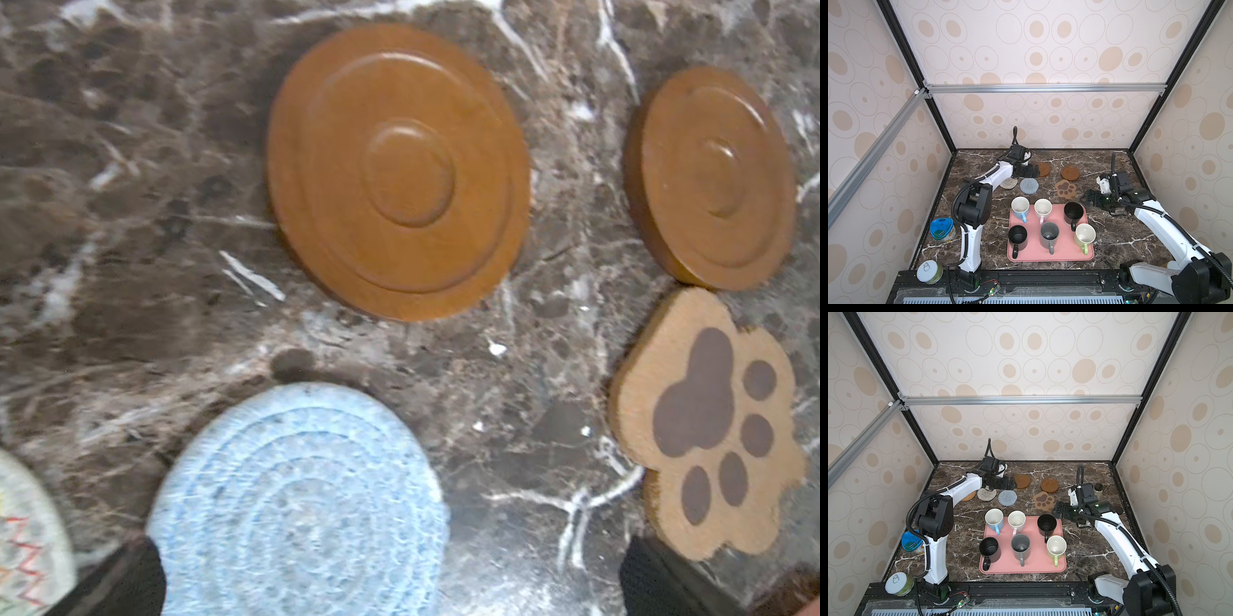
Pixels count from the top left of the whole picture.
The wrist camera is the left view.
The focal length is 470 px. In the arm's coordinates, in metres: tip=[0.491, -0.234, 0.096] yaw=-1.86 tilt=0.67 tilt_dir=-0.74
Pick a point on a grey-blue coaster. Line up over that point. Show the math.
Grey-blue coaster: pixel (301, 544)
Where the gripper would land: (320, 485)
Error right in the picture ≈ -0.006 m
Error up in the picture ≈ -0.018 m
Picture right, in the arm's axes = (cos(yaw), sin(yaw)) = (cos(-1.86), sin(-1.86)) = (-0.285, -0.958)
Picture up, in the arm's axes = (-sin(yaw), cos(yaw)) = (0.958, -0.285)
Move = error right × picture right + error up × picture up = -0.006 × (-0.285, -0.958) + (-0.018) × (0.958, -0.285) = (-0.016, 0.011) m
Target = tip + move = (0.491, -0.234) + (-0.016, 0.011) = (0.475, -0.223) m
Length of the move = √((-0.016)² + 0.011²) = 0.019 m
Lined up to begin with (within 0.02 m)? 0.019 < 0.02, so yes
